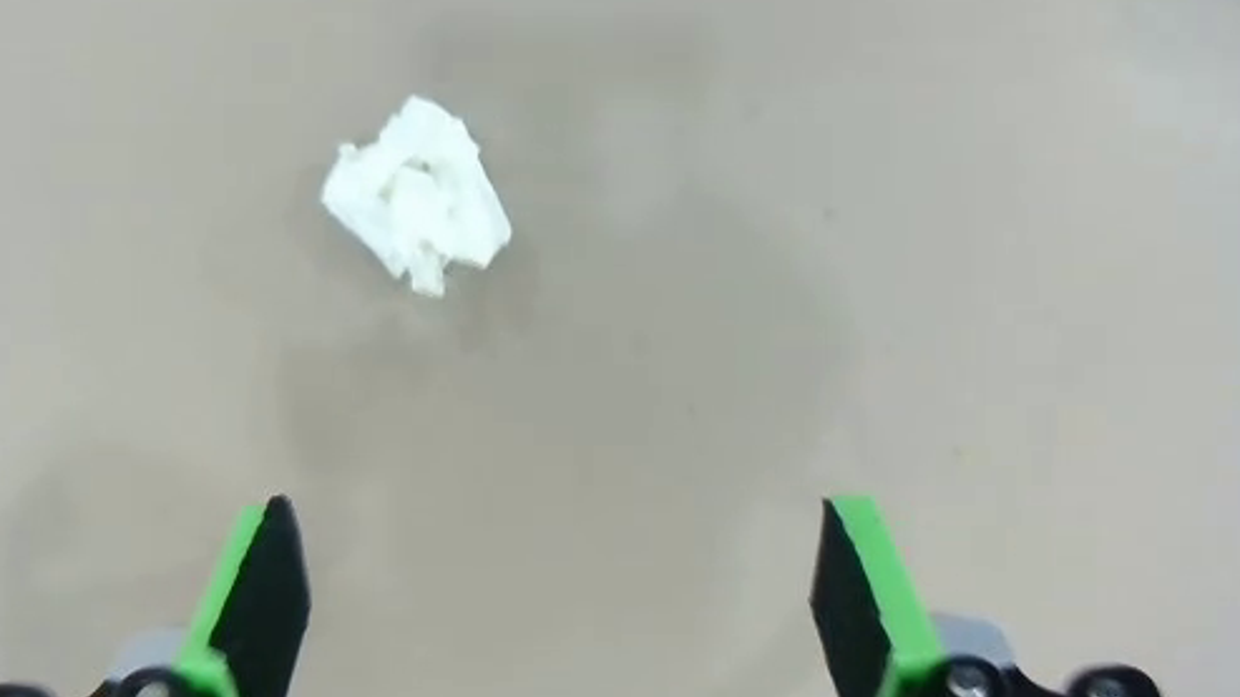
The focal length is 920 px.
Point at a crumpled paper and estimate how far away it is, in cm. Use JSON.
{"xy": [418, 197], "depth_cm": 24.5}
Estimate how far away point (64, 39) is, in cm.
24.6
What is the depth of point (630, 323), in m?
0.262
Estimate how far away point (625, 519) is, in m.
0.266
